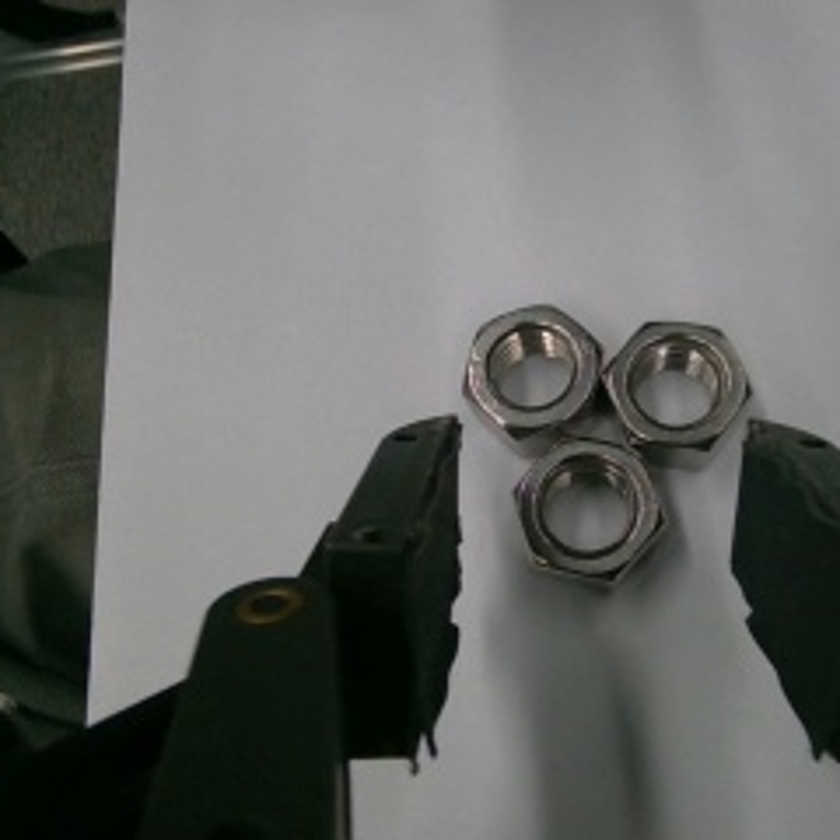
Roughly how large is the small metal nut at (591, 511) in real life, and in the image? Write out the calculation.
Physical size ≈ 2.2 cm
Edges: (572, 444), (611, 582)
Size in the image = √((611 − 572)² + (582 − 444)²) = 143 px
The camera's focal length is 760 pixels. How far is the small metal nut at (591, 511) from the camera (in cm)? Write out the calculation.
Depth = focal length × physical size ÷ size in the image = 760 × 2.2 ÷ 143 = 11.7 cm
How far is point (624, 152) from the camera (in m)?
0.147
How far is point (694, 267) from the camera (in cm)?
13.7
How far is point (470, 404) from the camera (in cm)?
12.3
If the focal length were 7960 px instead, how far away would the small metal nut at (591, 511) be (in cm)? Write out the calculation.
Depth = focal length × physical size ÷ size in the image = 7960 × 2.2 ÷ 143 = 122.5 cm
